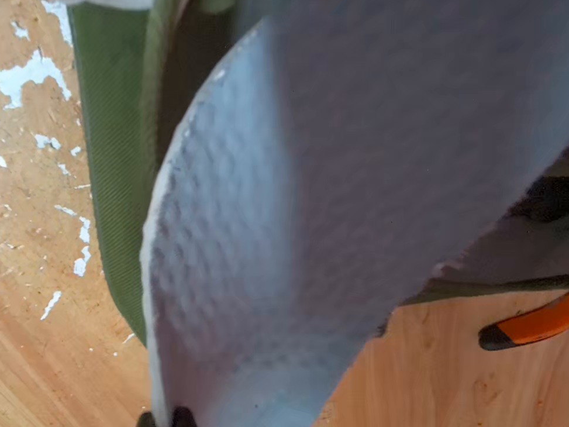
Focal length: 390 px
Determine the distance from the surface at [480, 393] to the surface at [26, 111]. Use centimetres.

about 44.5cm

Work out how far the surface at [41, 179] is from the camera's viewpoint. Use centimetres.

about 14.7cm

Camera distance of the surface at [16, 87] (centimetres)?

about 12.7cm

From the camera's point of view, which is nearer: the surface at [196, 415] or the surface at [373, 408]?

the surface at [196, 415]

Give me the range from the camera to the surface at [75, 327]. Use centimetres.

about 19.0cm

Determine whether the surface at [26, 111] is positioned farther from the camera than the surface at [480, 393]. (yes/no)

no

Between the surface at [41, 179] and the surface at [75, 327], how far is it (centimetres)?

about 8.4cm

